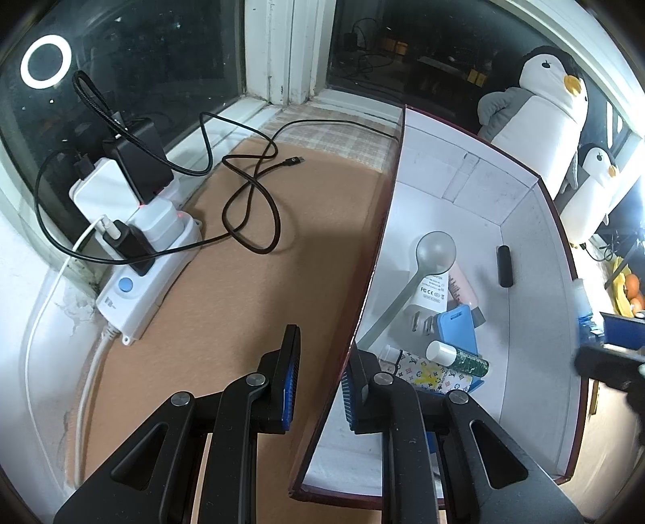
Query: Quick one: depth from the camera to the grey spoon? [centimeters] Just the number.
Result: 19.1
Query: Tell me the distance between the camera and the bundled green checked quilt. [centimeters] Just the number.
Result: Not in view
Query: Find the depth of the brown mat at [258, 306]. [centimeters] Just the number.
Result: 19.5
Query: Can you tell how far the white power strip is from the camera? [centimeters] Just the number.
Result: 16.4
